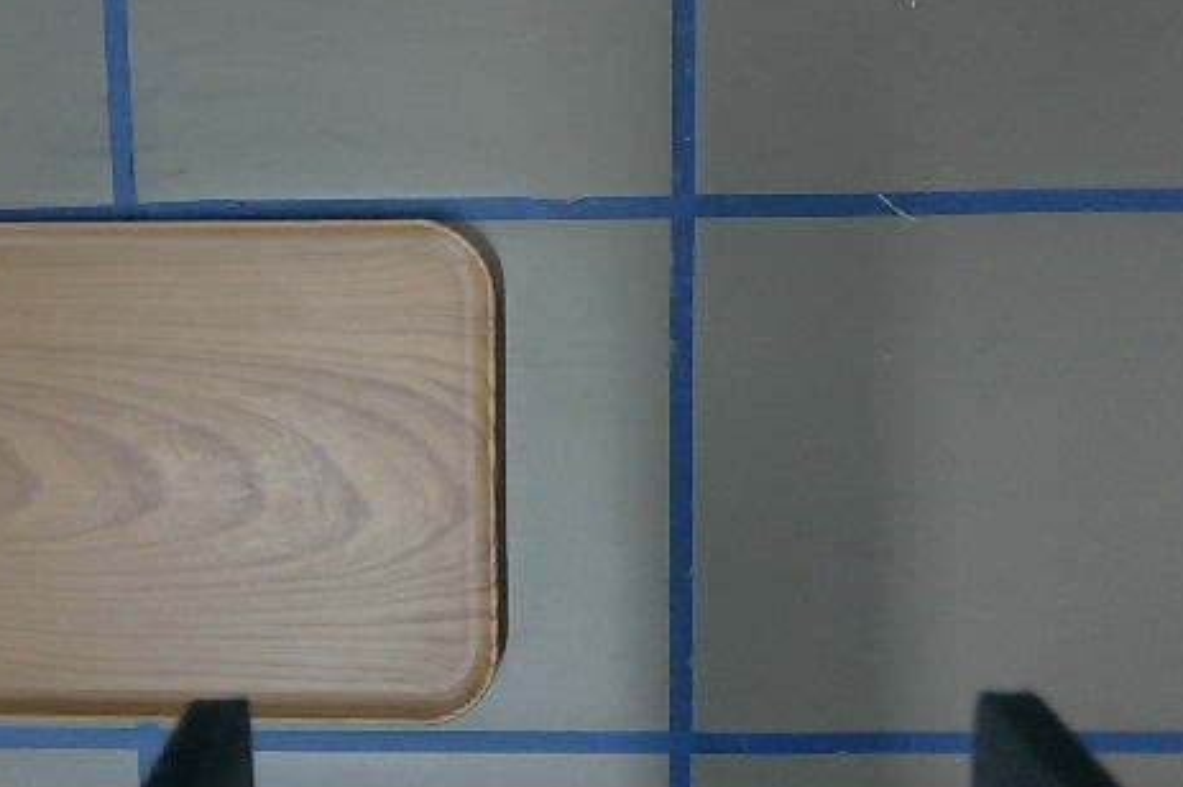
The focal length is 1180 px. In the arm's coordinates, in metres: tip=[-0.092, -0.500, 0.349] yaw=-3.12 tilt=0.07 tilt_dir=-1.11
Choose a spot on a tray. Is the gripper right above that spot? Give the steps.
Tray: pixel (134, 468)
Going straight down, the gripper lands at: (573, 390)
Error right in the image ~ -0.198 m
Error up in the image ~ -0.033 m
Image right, in the arm's axes = (cos(yaw), sin(yaw)) = (cos(-3.12), sin(-3.12)) = (-1.000, -0.022)
Image up, in the arm's axes = (-sin(yaw), cos(yaw)) = (0.022, -1.000)
Move = error right * image right + error up * image up = -0.198 * (-1.000, -0.022) + (-0.033) * (0.022, -1.000) = (0.197, 0.037) m
New position = tip + move = (-0.092, -0.500) + (0.197, 0.037) = (0.105, -0.463) m
Distance to move = sqrt(0.197**2 + 0.037**2) = 0.200 m
Lined up (within 0.02 m)? 0.200 >= 0.02, so no
